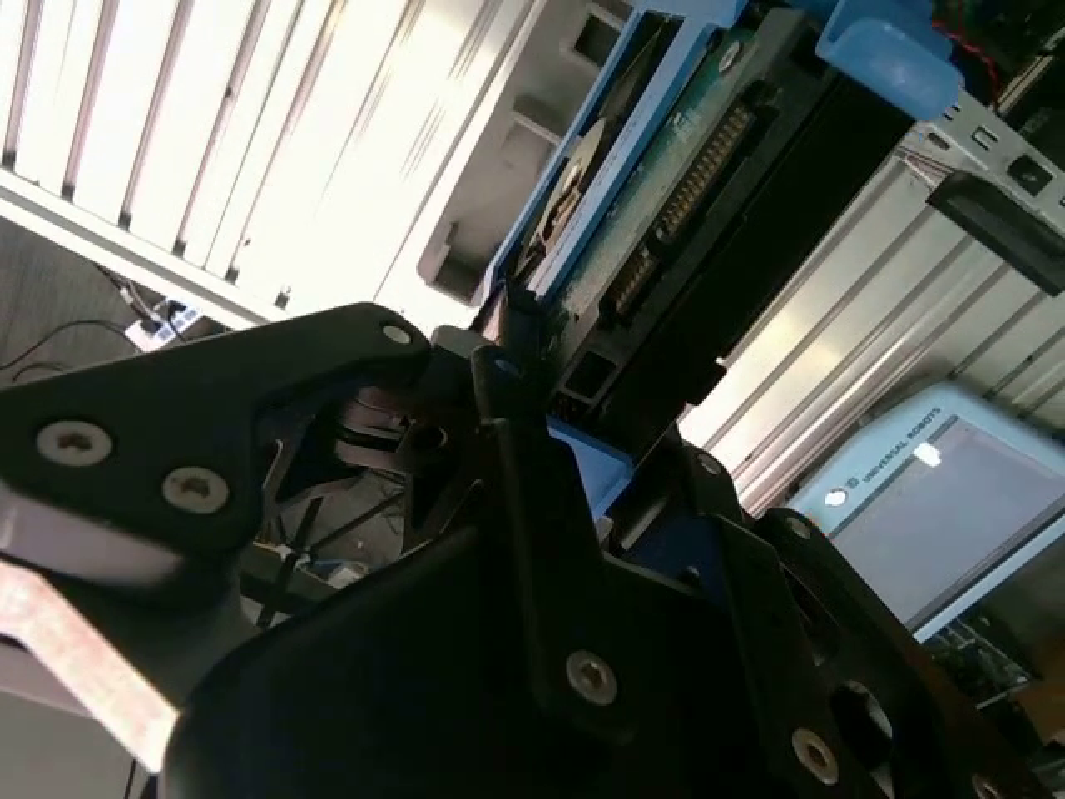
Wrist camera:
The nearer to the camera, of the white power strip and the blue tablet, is the blue tablet.
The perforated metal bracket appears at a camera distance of 26cm.
